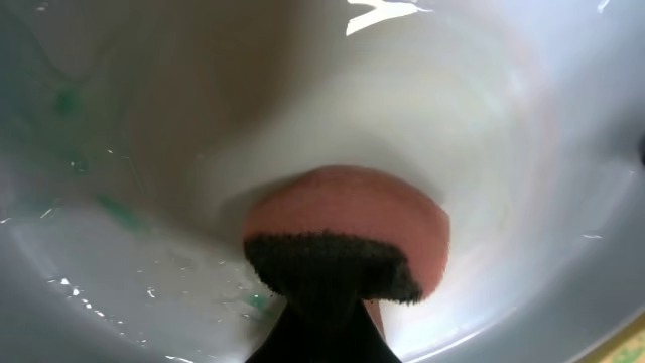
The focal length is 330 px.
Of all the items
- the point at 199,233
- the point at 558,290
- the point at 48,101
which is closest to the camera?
the point at 48,101

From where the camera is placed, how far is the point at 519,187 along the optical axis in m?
0.10

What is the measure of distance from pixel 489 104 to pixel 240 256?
0.254 feet

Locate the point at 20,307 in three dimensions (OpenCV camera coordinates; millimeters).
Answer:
(-77, 31, 82)

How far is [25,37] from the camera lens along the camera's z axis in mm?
58

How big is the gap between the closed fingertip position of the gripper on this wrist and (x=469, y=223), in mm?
50

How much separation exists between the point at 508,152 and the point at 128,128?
0.10 m

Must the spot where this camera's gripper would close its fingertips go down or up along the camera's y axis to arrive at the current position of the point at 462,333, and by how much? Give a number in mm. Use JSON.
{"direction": "down", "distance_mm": 20}

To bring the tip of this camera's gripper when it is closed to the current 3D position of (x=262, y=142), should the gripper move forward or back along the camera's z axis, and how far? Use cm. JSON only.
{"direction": "back", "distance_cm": 1.8}

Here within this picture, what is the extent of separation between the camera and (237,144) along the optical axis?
0.08m

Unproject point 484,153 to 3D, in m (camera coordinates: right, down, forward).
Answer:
(0.044, -0.008, 0.090)

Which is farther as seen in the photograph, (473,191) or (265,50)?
(473,191)

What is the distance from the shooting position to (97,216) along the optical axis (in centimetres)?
7.9

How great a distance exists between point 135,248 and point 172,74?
0.156ft

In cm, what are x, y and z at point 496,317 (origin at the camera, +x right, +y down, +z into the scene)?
(6.1, 4.8, 11.5)

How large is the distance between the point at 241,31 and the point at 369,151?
41 mm

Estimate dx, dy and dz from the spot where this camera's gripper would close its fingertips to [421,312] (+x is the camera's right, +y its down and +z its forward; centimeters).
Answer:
(3.3, 0.9, 1.2)

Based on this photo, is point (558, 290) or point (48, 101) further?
point (558, 290)

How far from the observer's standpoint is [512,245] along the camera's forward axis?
0.347ft

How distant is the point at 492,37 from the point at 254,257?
7.7 centimetres

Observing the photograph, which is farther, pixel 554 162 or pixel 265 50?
pixel 554 162

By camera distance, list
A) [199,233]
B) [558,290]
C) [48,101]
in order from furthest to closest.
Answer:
[558,290], [199,233], [48,101]

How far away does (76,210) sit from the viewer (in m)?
0.08

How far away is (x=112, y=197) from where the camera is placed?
0.08m

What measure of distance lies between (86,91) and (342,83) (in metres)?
0.05

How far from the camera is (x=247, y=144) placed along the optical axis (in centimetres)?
7.7

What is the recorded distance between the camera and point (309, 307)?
0.250 feet
